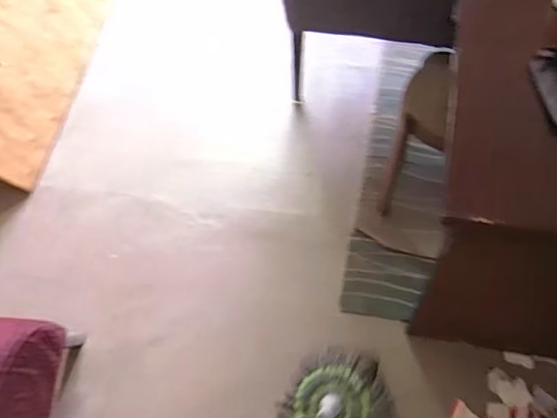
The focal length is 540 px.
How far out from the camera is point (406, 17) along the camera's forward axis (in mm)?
1330

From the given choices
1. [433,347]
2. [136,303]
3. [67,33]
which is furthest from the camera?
[67,33]

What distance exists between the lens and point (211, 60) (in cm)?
201.2

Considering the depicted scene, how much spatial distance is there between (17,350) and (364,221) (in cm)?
91.7

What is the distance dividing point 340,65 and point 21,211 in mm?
1132

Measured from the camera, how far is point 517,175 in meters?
1.520

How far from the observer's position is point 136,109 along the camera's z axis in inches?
76.88

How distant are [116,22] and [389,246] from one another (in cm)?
128.6

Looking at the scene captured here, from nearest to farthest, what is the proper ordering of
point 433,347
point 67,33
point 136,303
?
point 433,347 < point 136,303 < point 67,33

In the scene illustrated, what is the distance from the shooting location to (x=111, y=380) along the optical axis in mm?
1542

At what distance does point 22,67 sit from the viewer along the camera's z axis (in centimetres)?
176.6

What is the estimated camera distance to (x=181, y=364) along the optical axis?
1.565 meters

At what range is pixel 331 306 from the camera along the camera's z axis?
5.013 feet

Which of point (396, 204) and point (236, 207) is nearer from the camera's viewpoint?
point (396, 204)

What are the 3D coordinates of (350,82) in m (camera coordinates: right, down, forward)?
(0.257, -0.446, 1.850)

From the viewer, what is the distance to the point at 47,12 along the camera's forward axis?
6.208 ft

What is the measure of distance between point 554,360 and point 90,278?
51.98 inches

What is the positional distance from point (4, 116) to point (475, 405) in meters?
1.560

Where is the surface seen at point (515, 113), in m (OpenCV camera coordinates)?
(0.662, -0.266, 1.422)

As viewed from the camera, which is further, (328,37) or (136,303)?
(328,37)

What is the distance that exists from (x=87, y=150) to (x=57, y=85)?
9.64 inches

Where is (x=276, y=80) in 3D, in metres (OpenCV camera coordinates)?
(-0.003, -0.466, 1.935)
